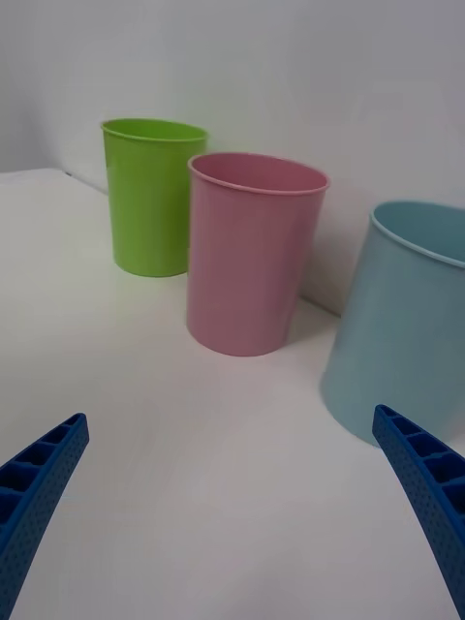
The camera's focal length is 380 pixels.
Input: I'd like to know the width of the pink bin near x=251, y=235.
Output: 14 cm.
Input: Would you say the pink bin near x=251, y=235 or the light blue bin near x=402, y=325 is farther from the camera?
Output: The pink bin.
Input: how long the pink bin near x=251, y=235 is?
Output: 26 cm.
